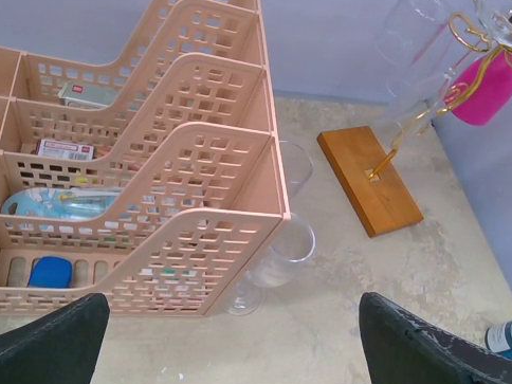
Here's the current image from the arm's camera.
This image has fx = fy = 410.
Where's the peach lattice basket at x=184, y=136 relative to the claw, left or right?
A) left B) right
A
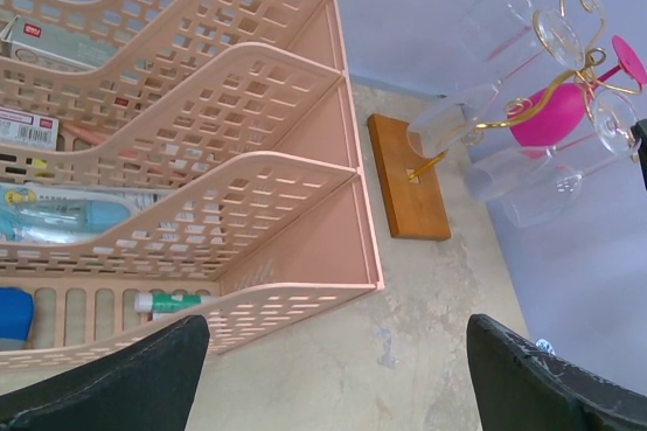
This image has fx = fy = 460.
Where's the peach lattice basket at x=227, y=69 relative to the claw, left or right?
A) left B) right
A
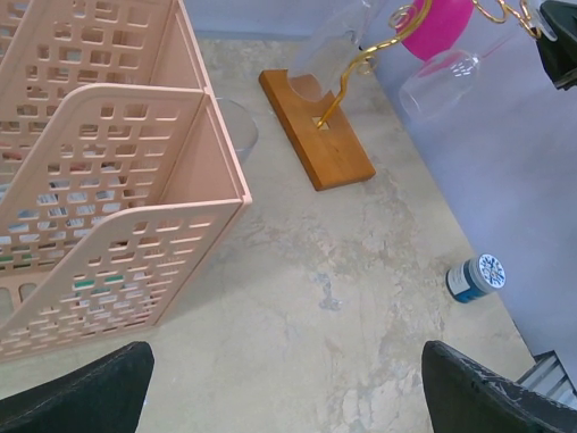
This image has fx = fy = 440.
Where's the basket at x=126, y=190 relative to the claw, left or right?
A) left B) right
A
